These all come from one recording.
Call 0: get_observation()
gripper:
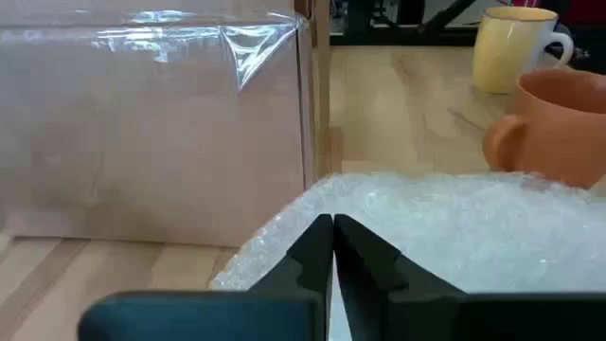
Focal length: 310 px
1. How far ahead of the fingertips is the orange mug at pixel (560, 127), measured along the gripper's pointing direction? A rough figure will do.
Approx. 130 millimeters.
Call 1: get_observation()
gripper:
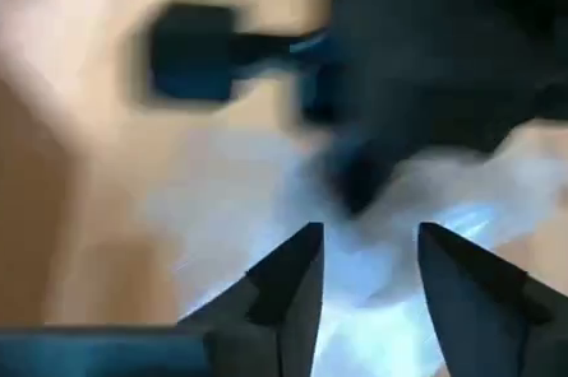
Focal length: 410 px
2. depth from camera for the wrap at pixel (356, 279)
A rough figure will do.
Looks like 295 millimeters.
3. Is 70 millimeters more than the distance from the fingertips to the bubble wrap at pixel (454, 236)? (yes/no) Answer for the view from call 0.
no
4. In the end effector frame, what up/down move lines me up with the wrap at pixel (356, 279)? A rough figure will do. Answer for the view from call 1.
It's 119 millimeters down.
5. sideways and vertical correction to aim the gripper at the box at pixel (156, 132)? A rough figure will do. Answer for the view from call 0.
Adjust 105 millimeters left and 14 millimeters up.
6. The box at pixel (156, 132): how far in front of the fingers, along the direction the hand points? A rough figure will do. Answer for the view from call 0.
Something like 93 millimeters.
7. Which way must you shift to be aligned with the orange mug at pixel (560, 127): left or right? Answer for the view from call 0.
That's right.
